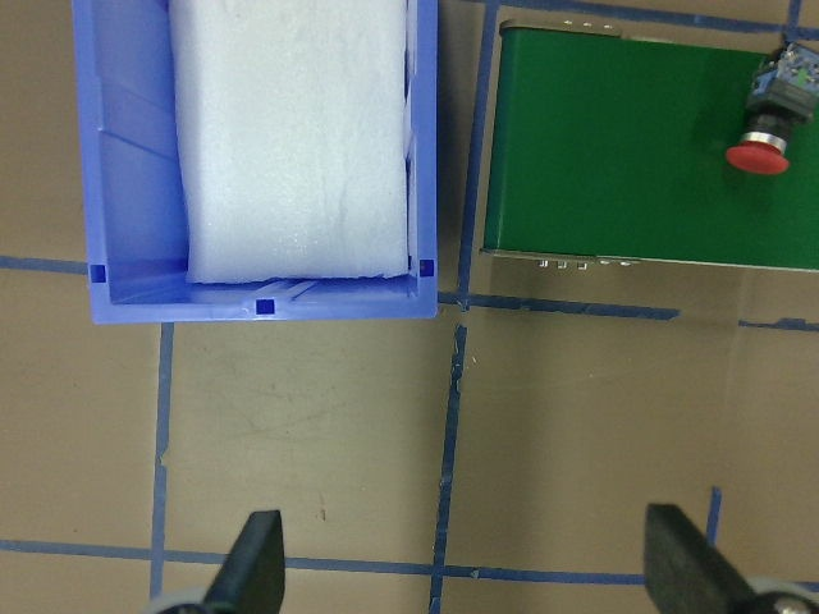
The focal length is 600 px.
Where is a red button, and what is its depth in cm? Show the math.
Location: (760, 159)
Opposite edges: (726, 154), (789, 162)
Span in the image = √((789 - 726)² + (162 - 154)²) = 64 px
Physical span ≈ 4.1 cm
Depth = focal length × physical span / span in the image = 600 × 4.1 / 64 = 38.4 cm
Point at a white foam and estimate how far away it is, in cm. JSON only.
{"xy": [291, 83], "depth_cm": 42.8}
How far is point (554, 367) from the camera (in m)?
0.496
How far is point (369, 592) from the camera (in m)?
0.507
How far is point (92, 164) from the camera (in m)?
0.331
